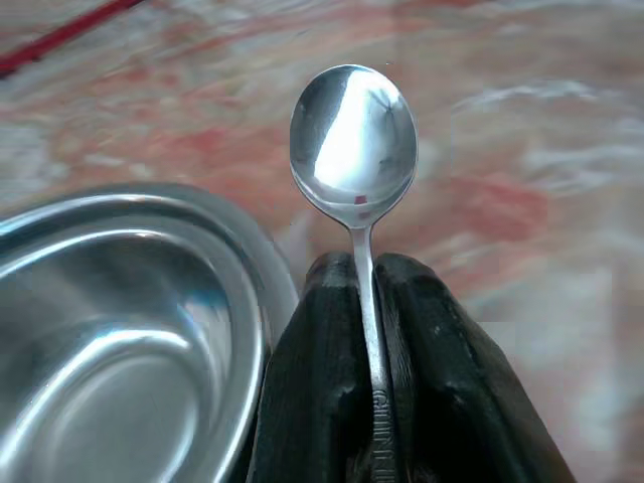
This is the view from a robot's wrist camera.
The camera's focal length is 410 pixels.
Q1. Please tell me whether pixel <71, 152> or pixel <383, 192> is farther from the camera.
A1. Pixel <71, 152>

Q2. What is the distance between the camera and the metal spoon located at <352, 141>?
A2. Around 12.4 cm

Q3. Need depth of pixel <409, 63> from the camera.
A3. Around 29.9 cm

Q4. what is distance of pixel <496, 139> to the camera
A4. Around 22.0 cm

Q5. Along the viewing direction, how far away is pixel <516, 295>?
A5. Around 15.4 cm

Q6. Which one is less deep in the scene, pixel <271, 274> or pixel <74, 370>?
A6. Pixel <271, 274>

